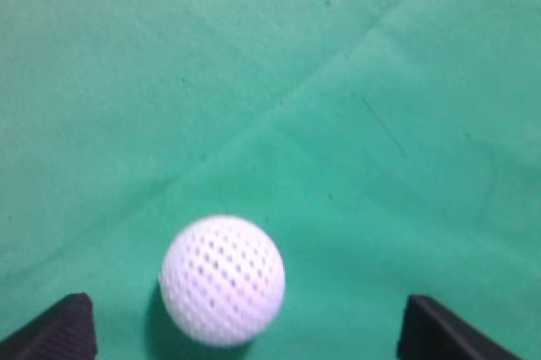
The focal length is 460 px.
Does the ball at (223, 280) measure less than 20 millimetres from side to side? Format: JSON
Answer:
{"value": false}
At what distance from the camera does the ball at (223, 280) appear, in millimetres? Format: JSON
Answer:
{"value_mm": 129}
